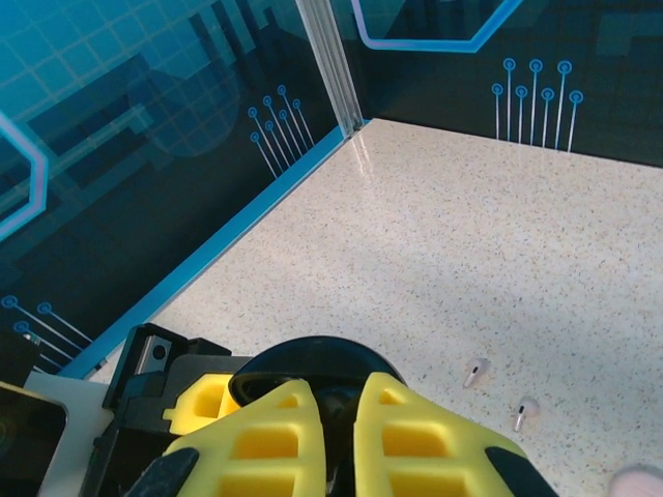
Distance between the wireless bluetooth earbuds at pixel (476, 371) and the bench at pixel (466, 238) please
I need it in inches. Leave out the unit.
7.6
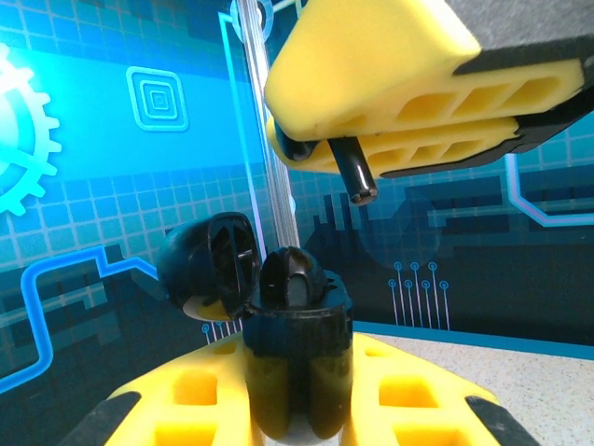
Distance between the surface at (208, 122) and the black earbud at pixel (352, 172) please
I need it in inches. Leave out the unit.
29.4
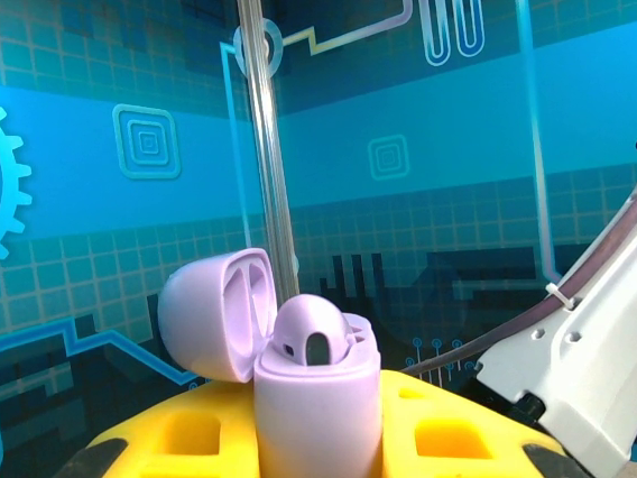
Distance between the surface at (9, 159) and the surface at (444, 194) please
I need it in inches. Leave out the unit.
24.9
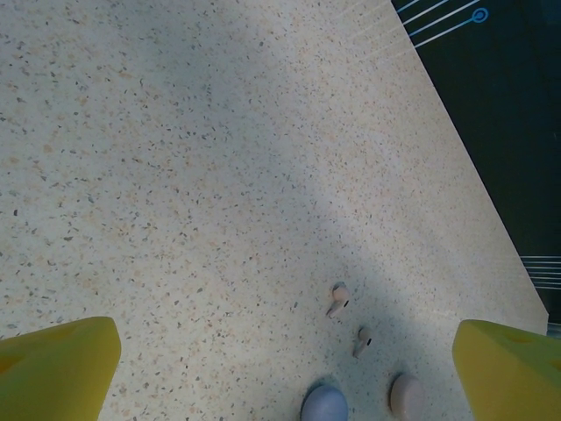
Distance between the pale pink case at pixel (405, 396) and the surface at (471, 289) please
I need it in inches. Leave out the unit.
9.9
